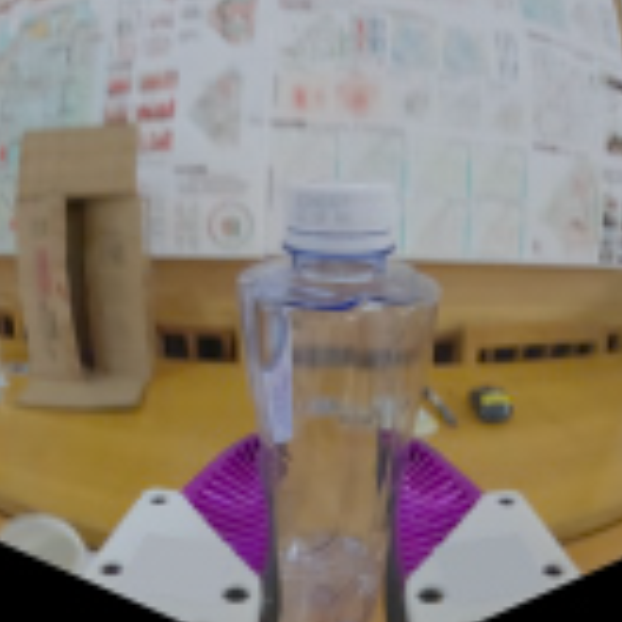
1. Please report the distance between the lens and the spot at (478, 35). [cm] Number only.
62.1
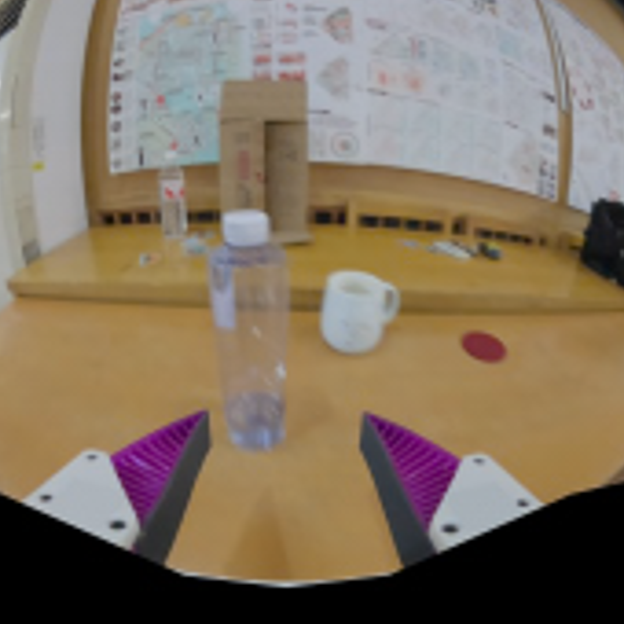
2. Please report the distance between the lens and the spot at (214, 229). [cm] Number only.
86.0
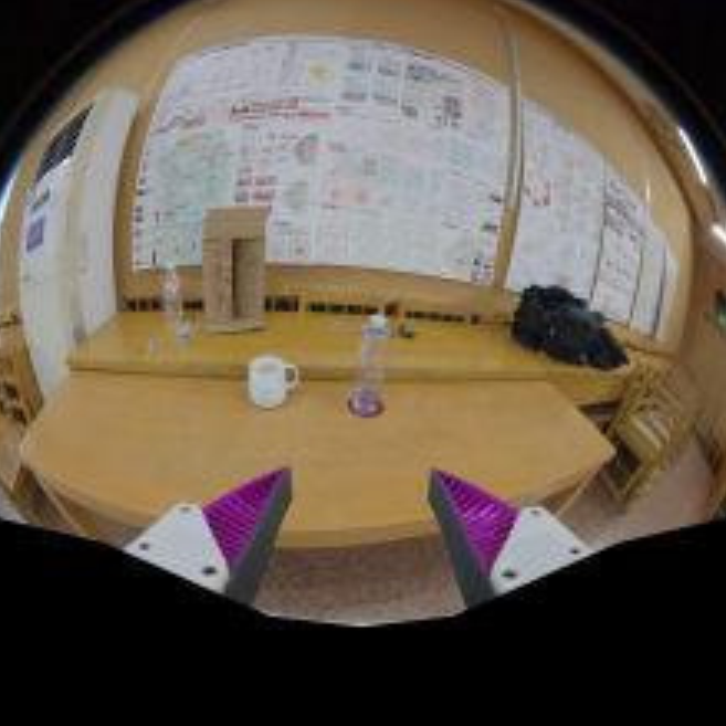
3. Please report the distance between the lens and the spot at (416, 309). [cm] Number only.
125.9
